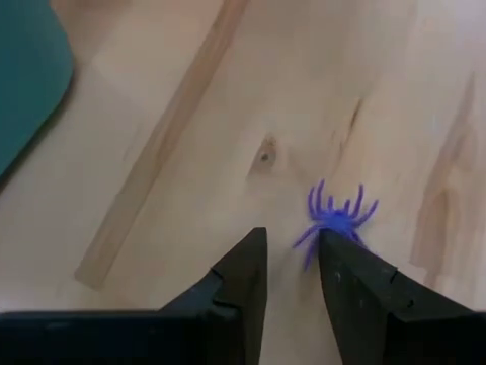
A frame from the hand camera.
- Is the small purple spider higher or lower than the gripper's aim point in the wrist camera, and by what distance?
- Up by 0.3 centimetres.
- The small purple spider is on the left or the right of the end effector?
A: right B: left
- A
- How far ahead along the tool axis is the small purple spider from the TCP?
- 1.2 centimetres.
